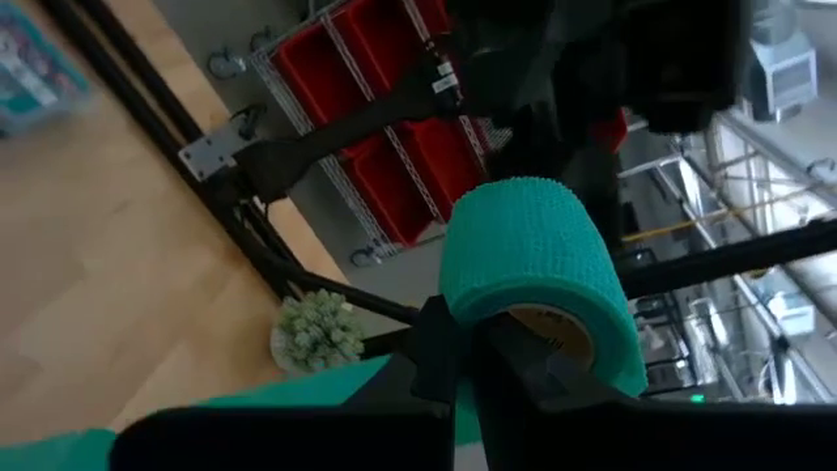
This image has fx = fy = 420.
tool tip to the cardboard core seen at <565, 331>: 2.7 centimetres
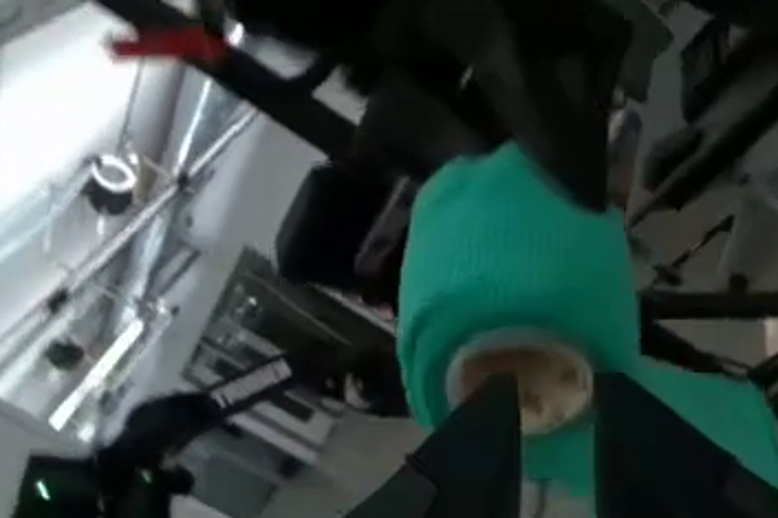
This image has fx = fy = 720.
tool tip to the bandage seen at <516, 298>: 3.2 centimetres
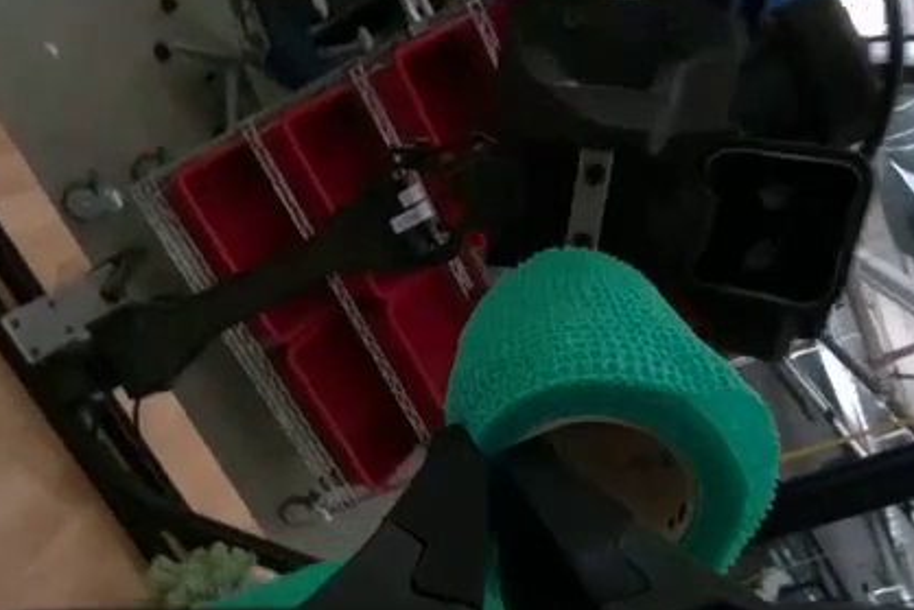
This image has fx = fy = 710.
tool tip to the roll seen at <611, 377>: 2.5 centimetres
